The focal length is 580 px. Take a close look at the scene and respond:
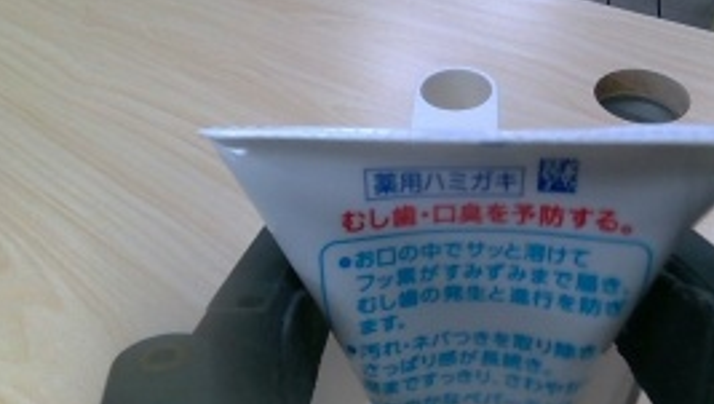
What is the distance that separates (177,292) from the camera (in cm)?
24.7

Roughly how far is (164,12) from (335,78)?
157mm

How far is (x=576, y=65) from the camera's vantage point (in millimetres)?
322

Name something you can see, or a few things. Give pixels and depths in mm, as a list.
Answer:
- toothpaste tube (482, 282): 65 mm

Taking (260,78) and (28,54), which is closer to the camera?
(260,78)

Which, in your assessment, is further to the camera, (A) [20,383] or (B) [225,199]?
(B) [225,199]

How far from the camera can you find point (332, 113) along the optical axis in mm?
318

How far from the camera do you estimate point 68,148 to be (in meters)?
0.33

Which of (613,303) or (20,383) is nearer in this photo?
(613,303)

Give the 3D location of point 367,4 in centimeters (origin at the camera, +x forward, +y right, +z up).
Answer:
(39.6, 0.8, 13.4)

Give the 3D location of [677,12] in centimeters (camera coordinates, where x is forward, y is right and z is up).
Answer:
(122.6, 71.1, 42.2)

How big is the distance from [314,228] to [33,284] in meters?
0.24

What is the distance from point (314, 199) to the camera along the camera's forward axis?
0.06 meters

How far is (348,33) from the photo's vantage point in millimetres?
374

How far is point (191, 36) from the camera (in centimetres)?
39.3

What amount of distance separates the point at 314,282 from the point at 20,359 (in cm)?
21.5

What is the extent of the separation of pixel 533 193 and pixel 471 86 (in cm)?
10.9

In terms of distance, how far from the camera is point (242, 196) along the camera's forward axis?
283 mm
